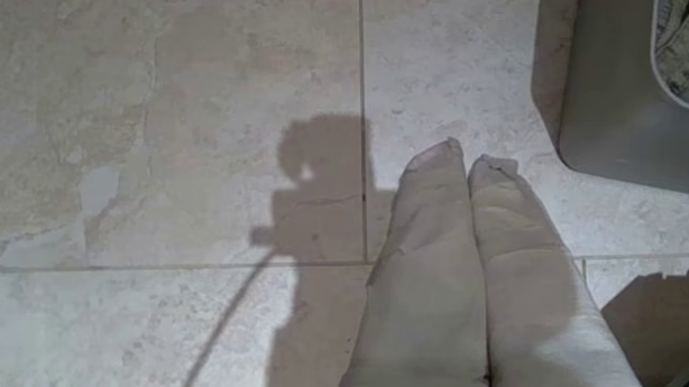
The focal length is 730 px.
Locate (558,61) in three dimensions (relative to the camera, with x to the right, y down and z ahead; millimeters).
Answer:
(208, -130, 698)

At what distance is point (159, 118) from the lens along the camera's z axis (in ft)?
2.409

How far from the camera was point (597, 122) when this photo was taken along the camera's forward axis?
527mm

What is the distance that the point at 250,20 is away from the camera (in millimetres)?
737

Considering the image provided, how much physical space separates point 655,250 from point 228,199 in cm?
41.0

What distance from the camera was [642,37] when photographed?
0.413 meters

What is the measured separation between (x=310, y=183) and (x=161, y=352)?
216 millimetres

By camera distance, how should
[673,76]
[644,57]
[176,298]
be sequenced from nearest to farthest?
[644,57] → [673,76] → [176,298]

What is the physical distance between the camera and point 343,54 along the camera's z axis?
2.370ft

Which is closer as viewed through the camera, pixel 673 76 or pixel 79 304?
pixel 673 76

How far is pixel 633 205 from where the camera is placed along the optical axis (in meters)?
0.665

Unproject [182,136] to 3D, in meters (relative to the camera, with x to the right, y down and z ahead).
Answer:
(-0.158, -0.056, 0.730)

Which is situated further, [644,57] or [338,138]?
[338,138]

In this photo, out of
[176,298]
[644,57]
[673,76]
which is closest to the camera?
[644,57]

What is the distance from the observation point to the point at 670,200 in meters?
0.661

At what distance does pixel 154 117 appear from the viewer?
73.5 centimetres

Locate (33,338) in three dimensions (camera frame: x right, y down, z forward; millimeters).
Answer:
(-300, 140, 723)

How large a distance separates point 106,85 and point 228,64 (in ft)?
0.407

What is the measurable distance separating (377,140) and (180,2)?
244 mm

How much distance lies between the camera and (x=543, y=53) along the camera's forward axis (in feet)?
2.302

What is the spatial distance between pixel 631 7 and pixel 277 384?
45.5cm

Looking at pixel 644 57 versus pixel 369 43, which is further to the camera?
pixel 369 43

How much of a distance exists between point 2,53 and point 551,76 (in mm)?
547
